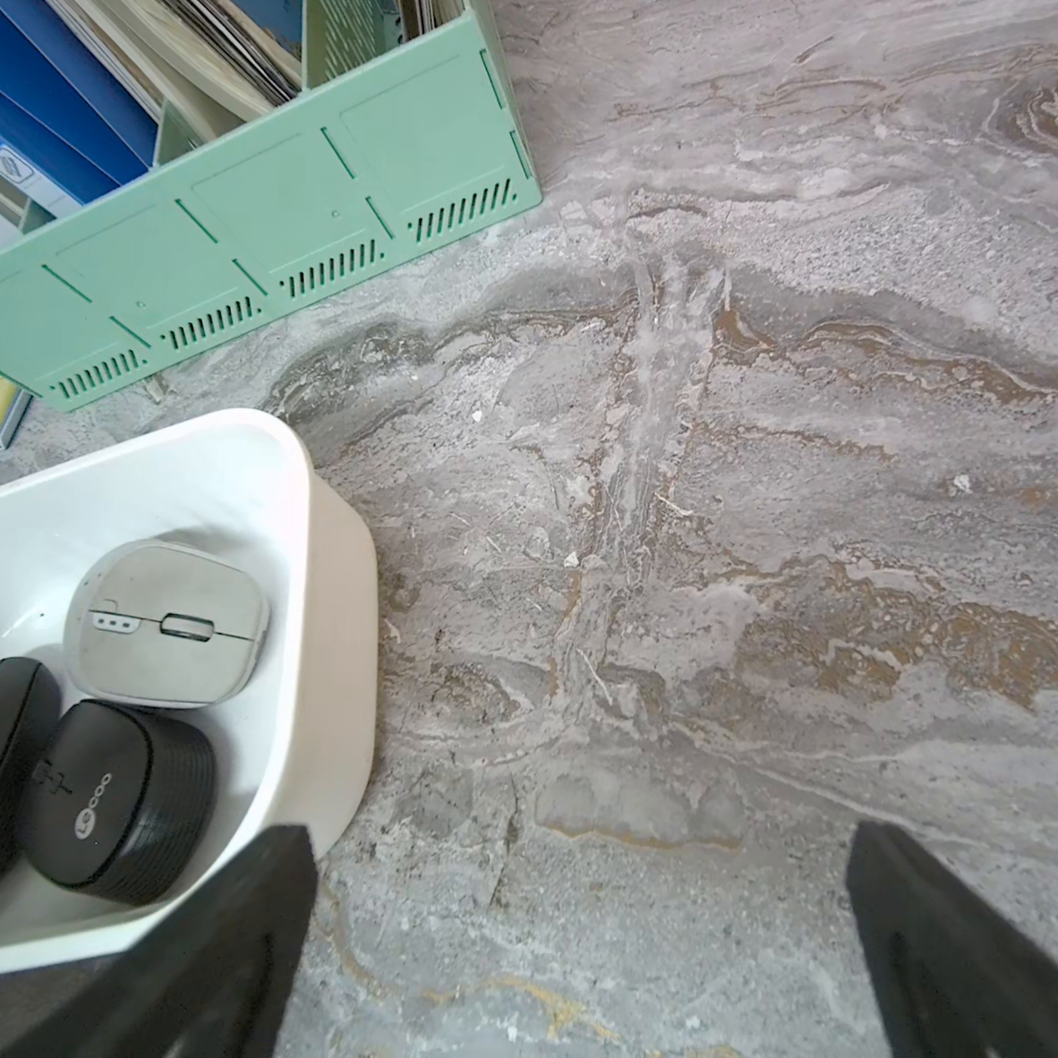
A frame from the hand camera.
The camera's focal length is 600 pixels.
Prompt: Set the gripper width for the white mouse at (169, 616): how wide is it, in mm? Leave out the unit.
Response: 78

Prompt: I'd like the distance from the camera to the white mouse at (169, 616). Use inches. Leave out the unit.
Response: 9.7

